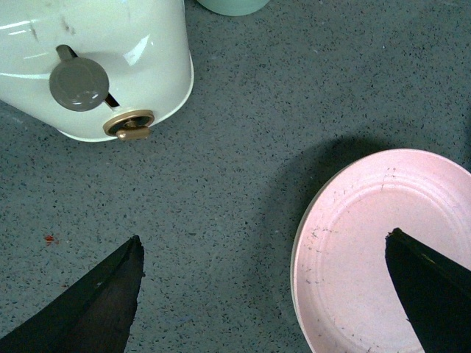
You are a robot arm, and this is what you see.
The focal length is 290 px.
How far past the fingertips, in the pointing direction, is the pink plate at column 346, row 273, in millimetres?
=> approx. 115 mm
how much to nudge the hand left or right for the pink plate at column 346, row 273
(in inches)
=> 3.7 in right
